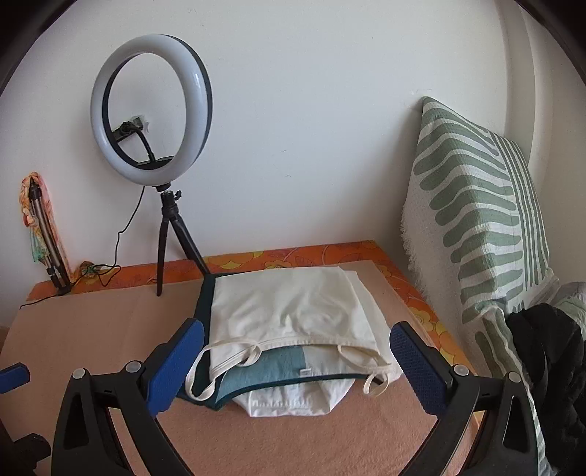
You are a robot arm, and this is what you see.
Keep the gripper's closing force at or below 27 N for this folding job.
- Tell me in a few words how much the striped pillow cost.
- Can't tell from a photo.
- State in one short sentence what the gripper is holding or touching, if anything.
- The gripper fingers don't appear to be holding anything.
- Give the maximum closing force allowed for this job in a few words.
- 27 N
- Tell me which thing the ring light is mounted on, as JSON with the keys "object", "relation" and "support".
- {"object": "ring light", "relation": "on", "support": "black tripod"}
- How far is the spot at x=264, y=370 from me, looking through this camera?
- 242 millimeters
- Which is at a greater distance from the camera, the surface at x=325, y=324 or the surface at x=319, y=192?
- the surface at x=319, y=192
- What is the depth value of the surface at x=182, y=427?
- 197 millimeters
